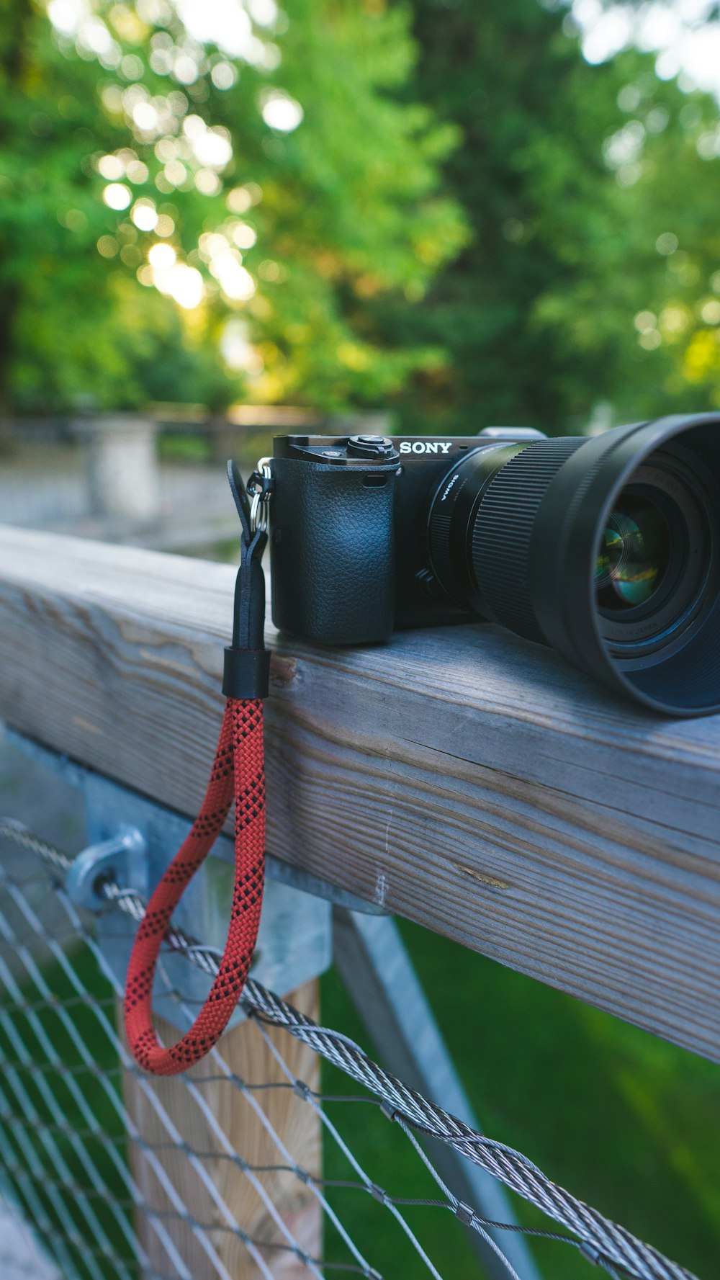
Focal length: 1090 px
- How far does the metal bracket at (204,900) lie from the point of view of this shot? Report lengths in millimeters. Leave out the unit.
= 397
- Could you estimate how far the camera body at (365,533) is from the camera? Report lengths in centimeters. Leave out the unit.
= 36.2
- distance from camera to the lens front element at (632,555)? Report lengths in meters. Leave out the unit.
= 0.340
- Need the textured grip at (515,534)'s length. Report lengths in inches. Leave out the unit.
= 2.2
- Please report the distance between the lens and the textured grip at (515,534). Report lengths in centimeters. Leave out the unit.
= 33.0
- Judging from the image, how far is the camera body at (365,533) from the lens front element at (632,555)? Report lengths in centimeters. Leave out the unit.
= 8.7
